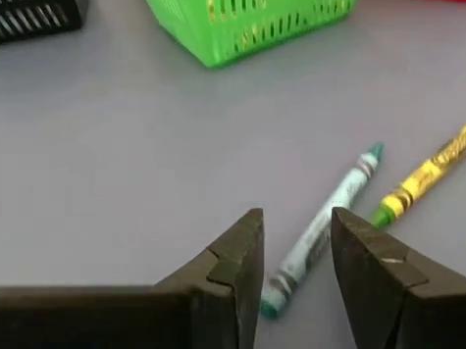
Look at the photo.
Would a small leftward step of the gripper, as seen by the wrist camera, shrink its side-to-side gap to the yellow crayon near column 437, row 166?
No.
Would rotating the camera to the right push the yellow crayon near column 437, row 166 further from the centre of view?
No.
